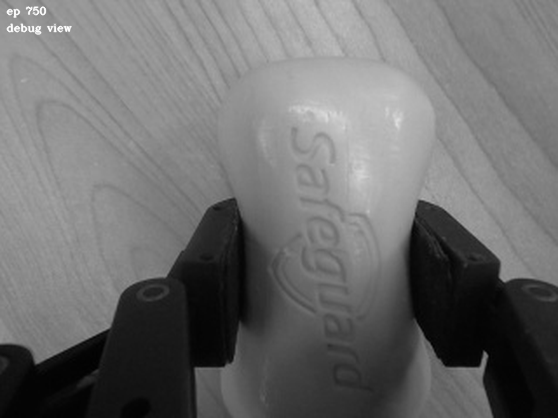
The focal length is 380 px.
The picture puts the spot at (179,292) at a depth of 7 cm.
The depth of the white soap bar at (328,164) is 7 cm.
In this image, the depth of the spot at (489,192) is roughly 11 cm.
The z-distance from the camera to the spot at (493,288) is 7 cm.
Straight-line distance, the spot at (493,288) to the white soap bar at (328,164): 4 cm.
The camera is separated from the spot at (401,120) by 7 cm.
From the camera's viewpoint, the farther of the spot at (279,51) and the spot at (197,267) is the spot at (279,51).
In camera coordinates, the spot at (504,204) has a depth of 11 cm.
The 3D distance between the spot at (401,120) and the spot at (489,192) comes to 5 cm.
